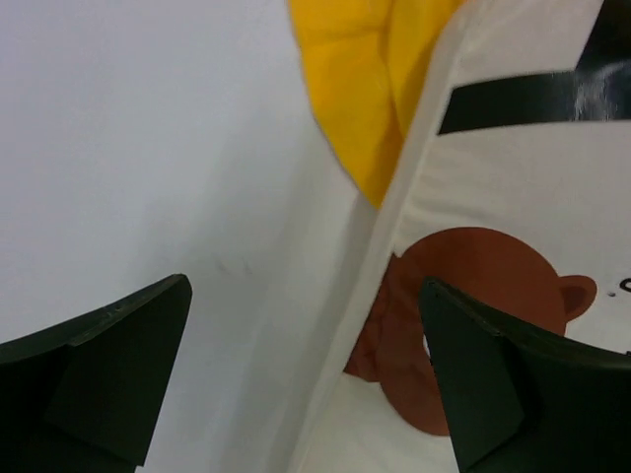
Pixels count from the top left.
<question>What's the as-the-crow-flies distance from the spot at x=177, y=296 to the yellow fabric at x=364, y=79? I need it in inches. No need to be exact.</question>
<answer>Approx. 6 inches.</answer>
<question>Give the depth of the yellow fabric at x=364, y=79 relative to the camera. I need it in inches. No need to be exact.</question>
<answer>Approx. 8 inches.</answer>
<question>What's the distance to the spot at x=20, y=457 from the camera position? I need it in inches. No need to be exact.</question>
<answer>Approx. 3 inches.</answer>
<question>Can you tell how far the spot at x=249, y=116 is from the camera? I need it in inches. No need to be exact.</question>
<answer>Approx. 9 inches.</answer>
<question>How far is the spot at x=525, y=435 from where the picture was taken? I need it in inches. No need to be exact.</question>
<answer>Approx. 3 inches.</answer>
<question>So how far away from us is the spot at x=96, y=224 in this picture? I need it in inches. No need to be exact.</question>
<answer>Approx. 9 inches.</answer>
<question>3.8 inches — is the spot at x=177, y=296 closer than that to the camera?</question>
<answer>No.</answer>
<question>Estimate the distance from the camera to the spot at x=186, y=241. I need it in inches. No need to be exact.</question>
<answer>Approx. 10 inches.</answer>
